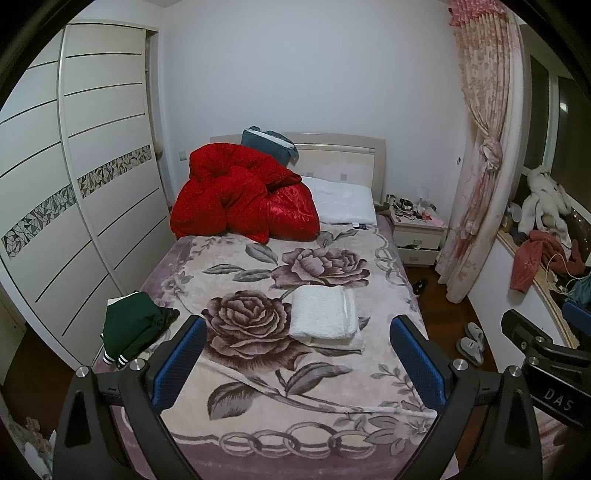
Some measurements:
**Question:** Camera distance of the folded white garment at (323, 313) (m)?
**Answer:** 0.91

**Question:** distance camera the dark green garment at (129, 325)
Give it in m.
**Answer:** 0.72

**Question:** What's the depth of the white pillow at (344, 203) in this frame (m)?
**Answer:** 1.61

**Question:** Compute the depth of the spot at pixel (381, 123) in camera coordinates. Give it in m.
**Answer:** 1.52

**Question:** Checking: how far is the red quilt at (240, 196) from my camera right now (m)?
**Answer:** 1.31

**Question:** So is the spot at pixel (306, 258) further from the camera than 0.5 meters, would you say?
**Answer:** yep

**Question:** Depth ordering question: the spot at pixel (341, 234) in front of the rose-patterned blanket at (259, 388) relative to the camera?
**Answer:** nope

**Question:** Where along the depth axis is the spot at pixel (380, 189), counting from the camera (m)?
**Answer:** 1.79

